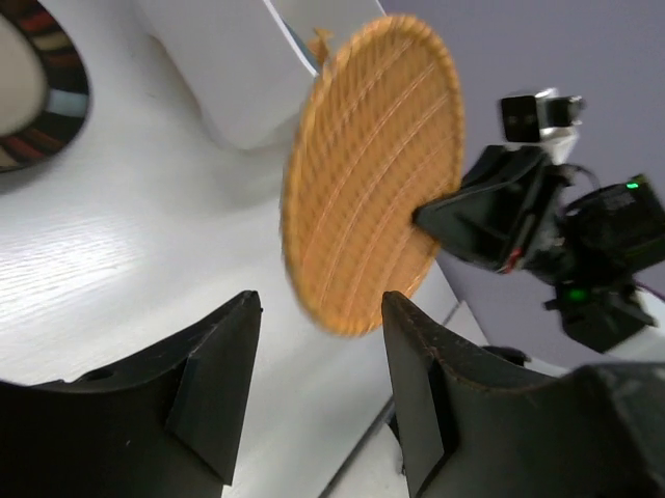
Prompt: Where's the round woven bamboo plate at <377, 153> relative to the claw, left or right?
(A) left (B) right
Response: B

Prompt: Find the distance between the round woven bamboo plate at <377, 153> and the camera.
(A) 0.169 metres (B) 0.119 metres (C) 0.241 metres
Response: C

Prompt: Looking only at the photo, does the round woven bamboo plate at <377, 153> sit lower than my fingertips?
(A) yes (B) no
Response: B

